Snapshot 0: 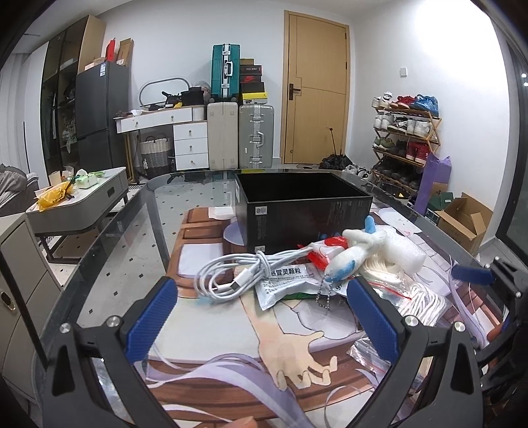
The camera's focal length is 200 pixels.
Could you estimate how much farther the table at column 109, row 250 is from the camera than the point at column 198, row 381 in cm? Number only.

15.0

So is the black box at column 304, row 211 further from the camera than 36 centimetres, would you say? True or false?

false

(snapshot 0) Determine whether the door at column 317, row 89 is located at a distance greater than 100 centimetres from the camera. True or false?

true

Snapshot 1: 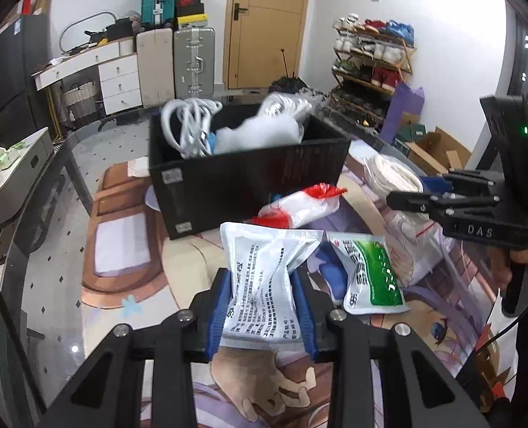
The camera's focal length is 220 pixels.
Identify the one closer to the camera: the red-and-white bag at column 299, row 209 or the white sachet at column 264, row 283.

white sachet

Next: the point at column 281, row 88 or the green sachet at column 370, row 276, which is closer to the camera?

green sachet at column 370, row 276

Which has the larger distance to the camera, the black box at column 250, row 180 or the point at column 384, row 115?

point at column 384, row 115

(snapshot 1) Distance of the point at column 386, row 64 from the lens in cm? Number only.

106.1

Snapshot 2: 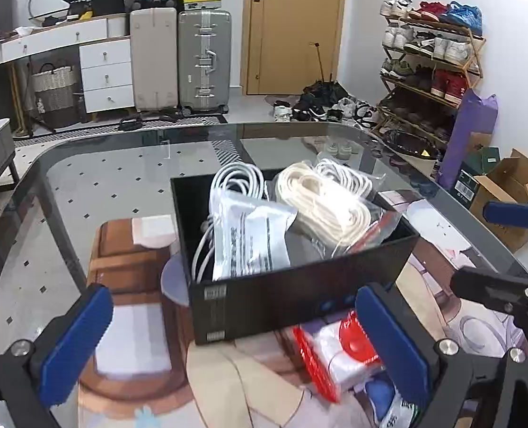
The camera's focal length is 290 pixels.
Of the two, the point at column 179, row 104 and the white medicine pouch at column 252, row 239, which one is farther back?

point at column 179, row 104

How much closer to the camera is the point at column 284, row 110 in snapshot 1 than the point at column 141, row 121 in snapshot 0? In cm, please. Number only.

136.2

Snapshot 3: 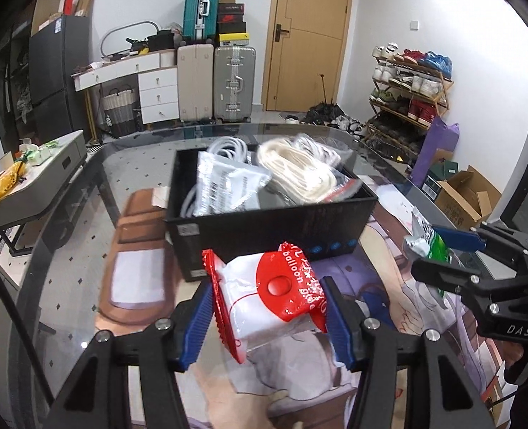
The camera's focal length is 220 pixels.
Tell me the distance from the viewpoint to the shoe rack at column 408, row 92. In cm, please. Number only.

113.7

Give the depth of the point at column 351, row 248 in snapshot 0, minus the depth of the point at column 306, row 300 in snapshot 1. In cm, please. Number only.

9.5

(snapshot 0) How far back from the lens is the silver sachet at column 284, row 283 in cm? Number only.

19.2

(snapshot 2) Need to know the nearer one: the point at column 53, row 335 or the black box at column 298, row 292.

point at column 53, row 335

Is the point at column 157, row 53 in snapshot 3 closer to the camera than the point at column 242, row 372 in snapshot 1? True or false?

false

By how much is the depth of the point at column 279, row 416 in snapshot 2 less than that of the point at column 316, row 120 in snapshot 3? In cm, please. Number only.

167.3

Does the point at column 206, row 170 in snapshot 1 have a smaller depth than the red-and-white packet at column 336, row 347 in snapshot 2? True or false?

true

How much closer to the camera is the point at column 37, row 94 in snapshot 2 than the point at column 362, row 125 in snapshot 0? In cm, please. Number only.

70.4

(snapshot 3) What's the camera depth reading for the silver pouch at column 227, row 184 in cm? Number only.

19.1

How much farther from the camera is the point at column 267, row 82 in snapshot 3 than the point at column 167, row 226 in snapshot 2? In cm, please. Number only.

179.7

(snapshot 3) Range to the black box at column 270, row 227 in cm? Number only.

16.2

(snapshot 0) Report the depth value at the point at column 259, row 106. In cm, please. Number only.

173.5

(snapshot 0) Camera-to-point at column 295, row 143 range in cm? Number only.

246.2

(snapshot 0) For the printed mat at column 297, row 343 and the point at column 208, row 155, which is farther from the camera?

point at column 208, row 155

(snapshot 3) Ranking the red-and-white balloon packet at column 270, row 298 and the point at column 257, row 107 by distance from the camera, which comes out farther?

point at column 257, row 107

